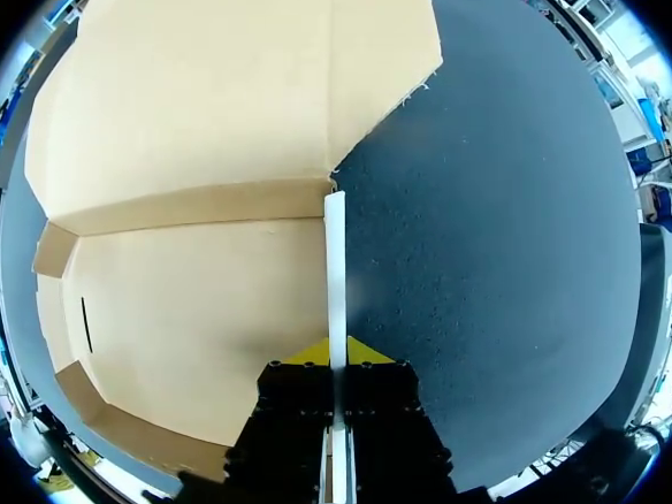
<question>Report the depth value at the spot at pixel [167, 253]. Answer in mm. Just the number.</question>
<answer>100</answer>
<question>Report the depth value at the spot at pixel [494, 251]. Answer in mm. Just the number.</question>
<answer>114</answer>
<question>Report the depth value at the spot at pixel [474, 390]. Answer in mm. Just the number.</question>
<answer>111</answer>
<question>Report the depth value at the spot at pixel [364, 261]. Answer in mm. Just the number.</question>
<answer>111</answer>
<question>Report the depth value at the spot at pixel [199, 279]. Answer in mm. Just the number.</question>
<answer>102</answer>
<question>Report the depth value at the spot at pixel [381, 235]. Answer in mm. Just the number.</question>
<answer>112</answer>
